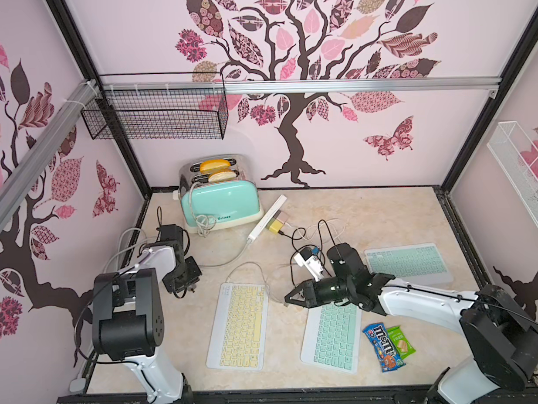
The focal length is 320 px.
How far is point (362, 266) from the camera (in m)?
0.70
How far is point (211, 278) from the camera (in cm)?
99.8
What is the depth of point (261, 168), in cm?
121.6
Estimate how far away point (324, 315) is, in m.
0.91
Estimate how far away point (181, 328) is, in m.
0.89
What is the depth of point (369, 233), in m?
1.10
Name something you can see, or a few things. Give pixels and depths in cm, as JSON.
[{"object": "yellow wireless keyboard", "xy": [238, 338], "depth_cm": 87.0}]
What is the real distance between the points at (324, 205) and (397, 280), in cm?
58.0
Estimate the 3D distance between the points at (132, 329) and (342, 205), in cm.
86.6
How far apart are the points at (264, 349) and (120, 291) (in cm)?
45.1
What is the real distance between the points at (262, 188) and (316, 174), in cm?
21.8
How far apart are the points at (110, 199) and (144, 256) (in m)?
0.52
